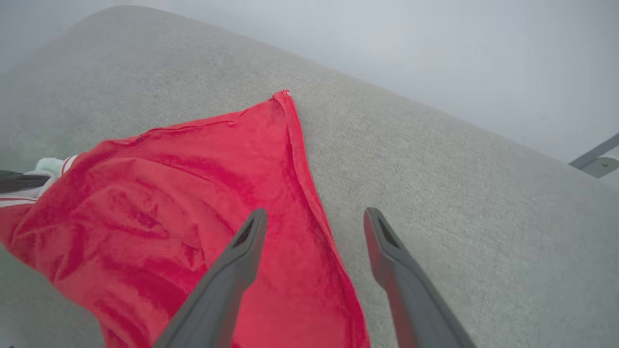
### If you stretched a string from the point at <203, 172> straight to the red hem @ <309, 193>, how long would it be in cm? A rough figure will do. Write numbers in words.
Twelve centimetres

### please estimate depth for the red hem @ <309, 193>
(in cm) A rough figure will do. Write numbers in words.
Twenty-five centimetres

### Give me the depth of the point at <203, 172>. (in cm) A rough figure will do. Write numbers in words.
Twenty-seven centimetres

